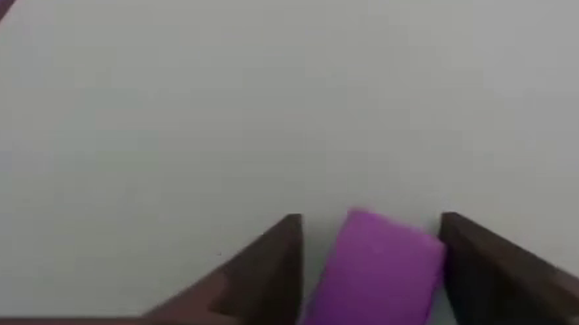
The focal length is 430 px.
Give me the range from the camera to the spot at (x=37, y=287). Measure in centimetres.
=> 10.7 cm
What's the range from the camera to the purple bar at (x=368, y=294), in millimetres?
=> 84 mm
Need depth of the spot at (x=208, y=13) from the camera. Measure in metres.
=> 0.127 m
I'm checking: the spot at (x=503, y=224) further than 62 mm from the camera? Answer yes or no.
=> Yes
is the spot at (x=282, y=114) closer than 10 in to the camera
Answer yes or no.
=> Yes
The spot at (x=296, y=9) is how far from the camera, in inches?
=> 5.0 in
